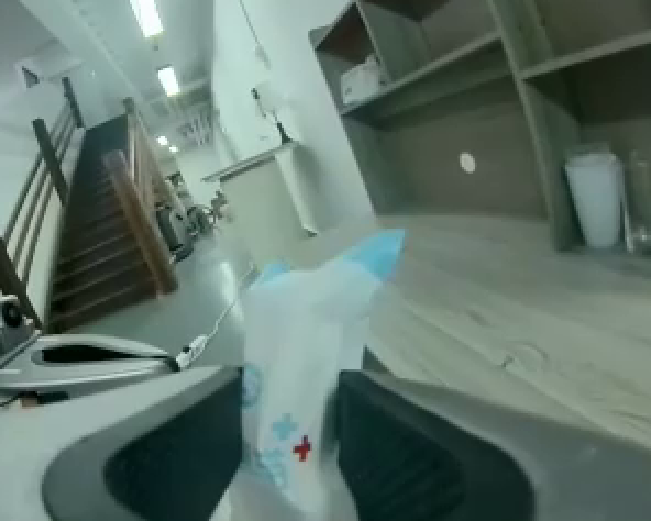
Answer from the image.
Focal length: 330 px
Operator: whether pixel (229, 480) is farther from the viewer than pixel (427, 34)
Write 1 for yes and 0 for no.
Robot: 0
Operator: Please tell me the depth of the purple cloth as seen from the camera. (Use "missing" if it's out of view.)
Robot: missing
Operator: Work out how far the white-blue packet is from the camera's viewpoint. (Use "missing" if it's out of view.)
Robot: Around 10.1 centimeters.
